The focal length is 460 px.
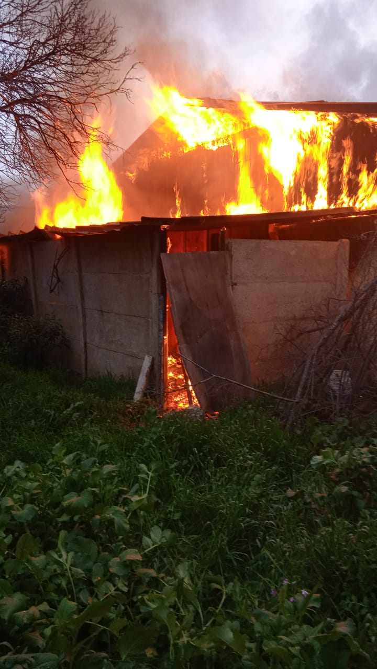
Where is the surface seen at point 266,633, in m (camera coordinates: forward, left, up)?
(2.00, -0.34, -1.30)

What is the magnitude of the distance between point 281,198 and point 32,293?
718 cm

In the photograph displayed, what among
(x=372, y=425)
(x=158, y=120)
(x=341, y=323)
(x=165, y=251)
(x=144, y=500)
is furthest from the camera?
(x=158, y=120)

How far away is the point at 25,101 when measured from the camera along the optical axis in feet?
24.2

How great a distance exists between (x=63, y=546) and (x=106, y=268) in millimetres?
5496

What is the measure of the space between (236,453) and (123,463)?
97cm

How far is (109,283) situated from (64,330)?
1946 millimetres

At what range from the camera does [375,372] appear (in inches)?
187

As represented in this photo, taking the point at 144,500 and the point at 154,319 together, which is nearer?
the point at 144,500

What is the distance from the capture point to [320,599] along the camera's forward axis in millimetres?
2471

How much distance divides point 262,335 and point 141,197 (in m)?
10.8

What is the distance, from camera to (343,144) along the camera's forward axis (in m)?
12.0

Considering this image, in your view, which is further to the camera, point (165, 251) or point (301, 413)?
point (165, 251)

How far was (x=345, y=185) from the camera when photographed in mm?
11984

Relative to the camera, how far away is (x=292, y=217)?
6.52 meters

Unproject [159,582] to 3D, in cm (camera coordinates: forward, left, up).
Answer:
(248, 15, -134)

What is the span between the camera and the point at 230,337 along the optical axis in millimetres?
6059

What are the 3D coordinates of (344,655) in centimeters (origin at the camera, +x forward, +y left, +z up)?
(167, -57, -117)

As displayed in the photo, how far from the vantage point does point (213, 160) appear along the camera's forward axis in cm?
1433

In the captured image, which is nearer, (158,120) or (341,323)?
(341,323)

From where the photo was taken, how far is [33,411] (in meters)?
5.41

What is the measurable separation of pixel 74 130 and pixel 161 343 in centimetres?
535

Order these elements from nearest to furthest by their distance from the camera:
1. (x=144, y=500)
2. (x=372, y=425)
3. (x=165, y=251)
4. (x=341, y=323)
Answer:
(x=144, y=500), (x=372, y=425), (x=341, y=323), (x=165, y=251)
